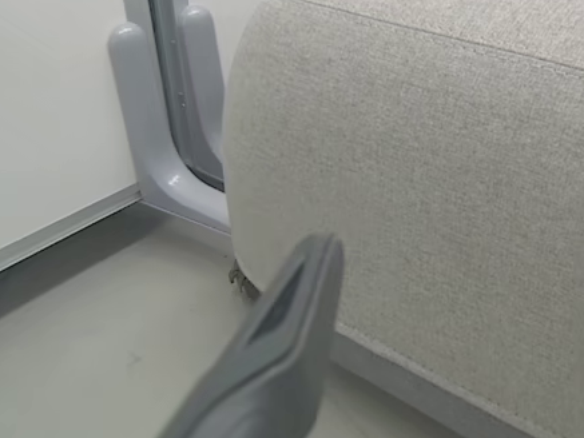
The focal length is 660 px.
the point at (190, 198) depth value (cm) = 73.0
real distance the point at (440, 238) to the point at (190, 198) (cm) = 41.4
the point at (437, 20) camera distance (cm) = 34.5
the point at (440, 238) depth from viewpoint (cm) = 35.8
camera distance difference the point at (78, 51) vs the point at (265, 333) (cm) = 56.2
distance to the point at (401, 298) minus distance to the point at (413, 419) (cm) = -13.5
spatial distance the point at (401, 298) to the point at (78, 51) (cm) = 40.3
